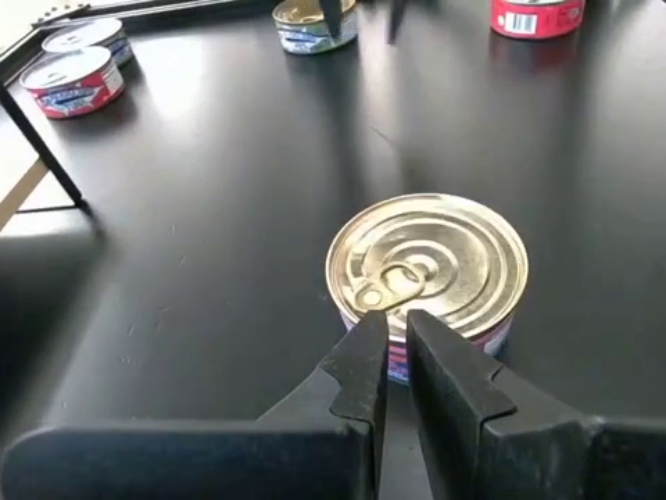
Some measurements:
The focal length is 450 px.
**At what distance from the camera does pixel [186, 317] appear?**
Approximately 25.0 centimeters

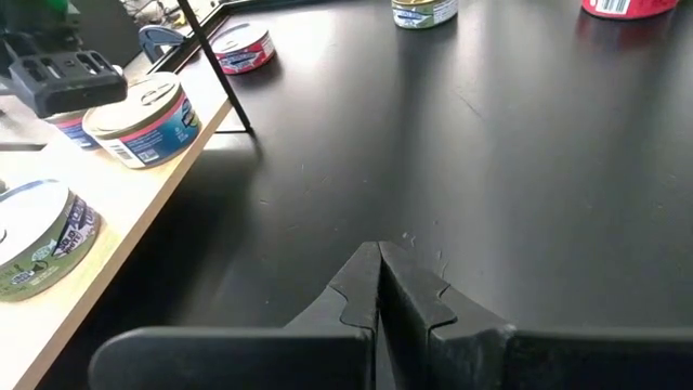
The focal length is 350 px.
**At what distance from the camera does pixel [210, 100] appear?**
Approximately 35.9 centimeters

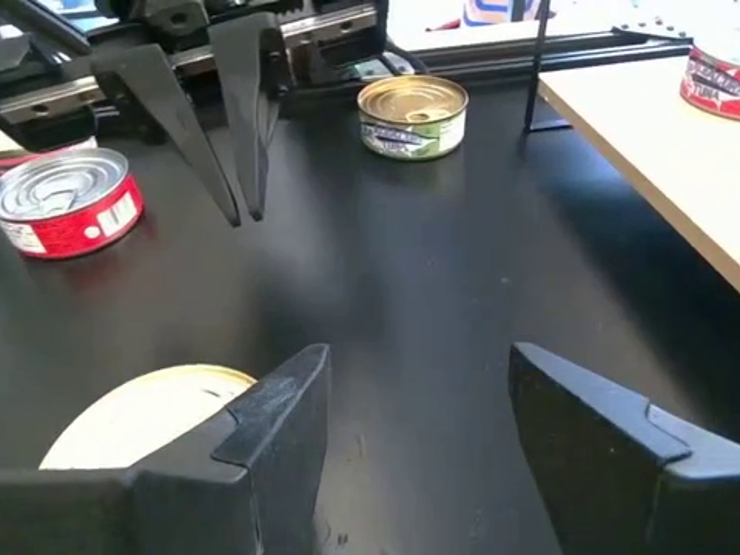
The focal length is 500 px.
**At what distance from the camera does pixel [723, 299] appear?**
Approximately 26.4 centimeters

